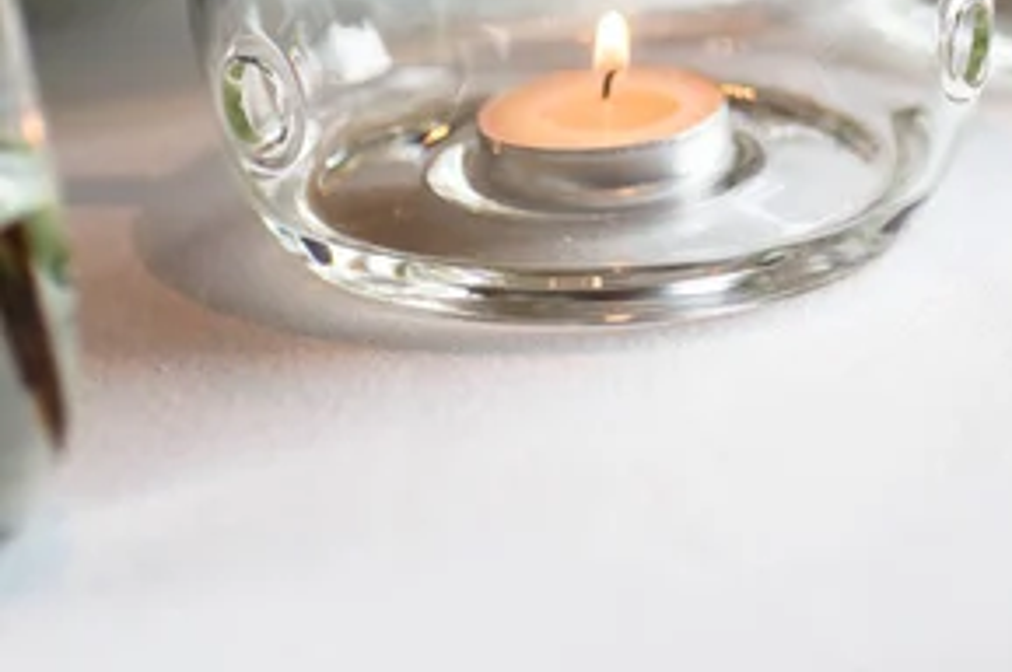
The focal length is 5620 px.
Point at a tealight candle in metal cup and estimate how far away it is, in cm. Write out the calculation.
Position in the image: (607, 134)
Edge pixels: (477, 148), (730, 120)
Apparent size = sqrt((730 - 477)^2 + (148 - 120)^2) = 255 px
True size: about 3.8 cm
Depth = focal length * true size / apparent size = 5620 * 3.8 / 255 = 83.7 cm
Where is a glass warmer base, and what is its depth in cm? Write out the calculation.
Position in the image: (576, 54)
Edge pixels: (197, 19), (975, 89)
Apparent size = sqrt((975 - 197)^2 + (89 - 19)^2) = 781 px
True size: about 11.6 cm
Depth = focal length * true size / apparent size = 5620 * 11.6 / 781 = 83.5 cm
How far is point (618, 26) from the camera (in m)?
0.830
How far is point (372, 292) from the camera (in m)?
0.824
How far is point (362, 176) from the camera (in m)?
0.843
